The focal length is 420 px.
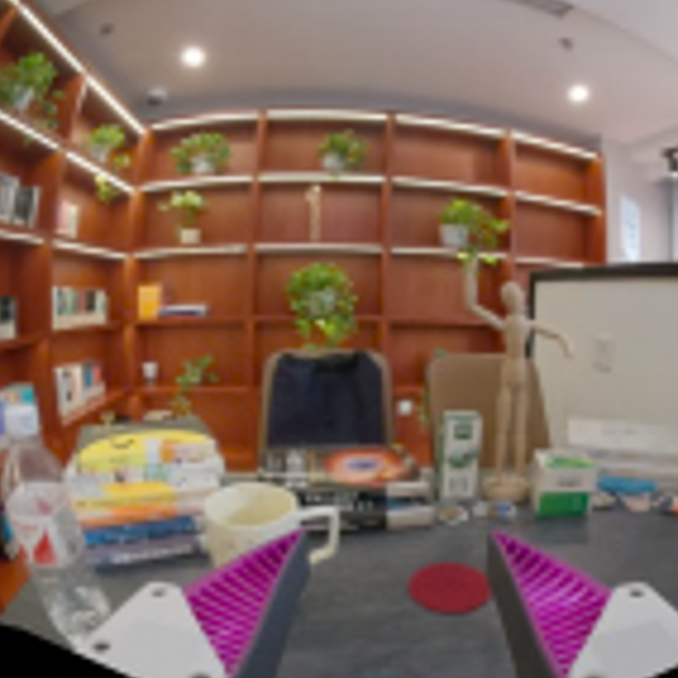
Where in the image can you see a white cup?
(284, 522)

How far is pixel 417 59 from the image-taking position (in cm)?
194.6

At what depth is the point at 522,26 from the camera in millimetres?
1474

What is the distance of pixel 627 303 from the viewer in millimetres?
940

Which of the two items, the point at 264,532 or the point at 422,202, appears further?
the point at 422,202

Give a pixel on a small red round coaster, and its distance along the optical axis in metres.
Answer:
[446,584], 0.376 metres

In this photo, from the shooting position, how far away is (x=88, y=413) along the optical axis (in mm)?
1962

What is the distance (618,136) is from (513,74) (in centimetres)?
114.1

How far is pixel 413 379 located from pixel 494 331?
0.64 m

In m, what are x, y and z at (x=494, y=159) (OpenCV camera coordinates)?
(1.047, -1.287, 2.610)

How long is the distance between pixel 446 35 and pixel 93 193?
224.0 centimetres

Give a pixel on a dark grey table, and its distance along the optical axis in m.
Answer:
[360,661], 0.274 m

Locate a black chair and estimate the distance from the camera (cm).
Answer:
(327,403), 116.6 cm

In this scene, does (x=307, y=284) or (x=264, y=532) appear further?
(x=307, y=284)

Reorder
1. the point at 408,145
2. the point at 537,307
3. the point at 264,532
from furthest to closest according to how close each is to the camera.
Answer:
the point at 408,145
the point at 537,307
the point at 264,532

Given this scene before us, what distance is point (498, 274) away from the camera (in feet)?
8.58

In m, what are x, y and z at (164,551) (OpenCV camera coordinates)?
(-0.214, 0.241, 0.413)

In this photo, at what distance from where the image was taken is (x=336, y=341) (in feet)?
7.83

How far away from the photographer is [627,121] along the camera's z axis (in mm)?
2087

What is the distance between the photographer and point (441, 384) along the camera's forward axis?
3.912 ft

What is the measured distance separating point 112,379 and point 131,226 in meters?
1.02
